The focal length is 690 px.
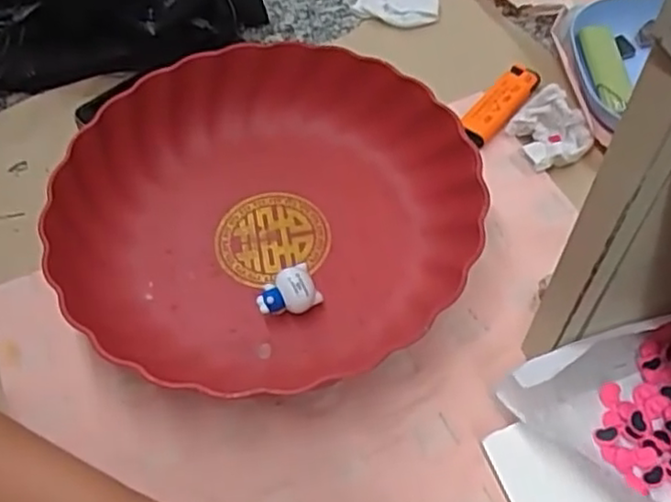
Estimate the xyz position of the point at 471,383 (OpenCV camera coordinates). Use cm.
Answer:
(7.3, 7.1, 36.8)

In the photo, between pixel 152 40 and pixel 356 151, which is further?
pixel 152 40

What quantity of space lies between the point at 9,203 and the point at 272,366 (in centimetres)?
21.9

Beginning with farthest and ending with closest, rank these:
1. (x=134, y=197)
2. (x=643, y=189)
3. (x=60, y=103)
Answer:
(x=60, y=103) → (x=134, y=197) → (x=643, y=189)

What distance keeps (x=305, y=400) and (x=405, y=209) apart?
143 millimetres

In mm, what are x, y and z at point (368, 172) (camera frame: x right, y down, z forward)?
(22, -52, 461)

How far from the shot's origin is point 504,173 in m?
0.456

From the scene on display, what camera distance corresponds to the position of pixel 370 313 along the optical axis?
394 millimetres

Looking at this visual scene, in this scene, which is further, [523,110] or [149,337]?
[523,110]

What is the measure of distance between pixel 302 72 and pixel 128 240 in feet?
0.539

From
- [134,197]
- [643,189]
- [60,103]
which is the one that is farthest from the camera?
[60,103]

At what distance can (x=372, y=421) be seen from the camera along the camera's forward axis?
1.194ft

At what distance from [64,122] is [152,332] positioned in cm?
20.3

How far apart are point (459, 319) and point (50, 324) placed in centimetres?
23.9

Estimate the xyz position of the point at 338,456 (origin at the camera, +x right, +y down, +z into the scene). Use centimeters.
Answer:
(0.2, 10.5, 35.4)

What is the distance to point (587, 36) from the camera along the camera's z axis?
516 millimetres

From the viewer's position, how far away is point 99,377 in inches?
15.35

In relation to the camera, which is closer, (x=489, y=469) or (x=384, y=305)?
(x=489, y=469)

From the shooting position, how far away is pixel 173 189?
1.503 feet

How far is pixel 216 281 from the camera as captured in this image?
0.417 m

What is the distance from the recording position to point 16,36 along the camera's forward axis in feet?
1.778

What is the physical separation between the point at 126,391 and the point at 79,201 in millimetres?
118

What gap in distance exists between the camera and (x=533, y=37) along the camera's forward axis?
1.792 feet
